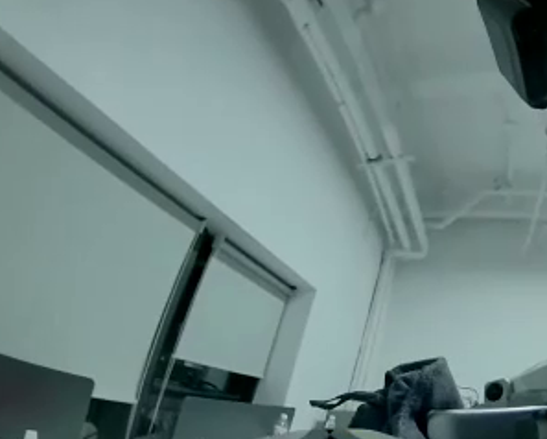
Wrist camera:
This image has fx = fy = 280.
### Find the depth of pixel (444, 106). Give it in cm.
roughly 220.4 cm

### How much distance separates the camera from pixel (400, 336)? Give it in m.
roughly 2.437 m

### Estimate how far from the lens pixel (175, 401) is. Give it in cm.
roughly 120.2 cm

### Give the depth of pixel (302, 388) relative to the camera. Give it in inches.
roughly 61.5 in

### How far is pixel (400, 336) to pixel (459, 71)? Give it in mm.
roughly 2486 mm

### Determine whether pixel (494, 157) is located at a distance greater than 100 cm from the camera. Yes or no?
yes

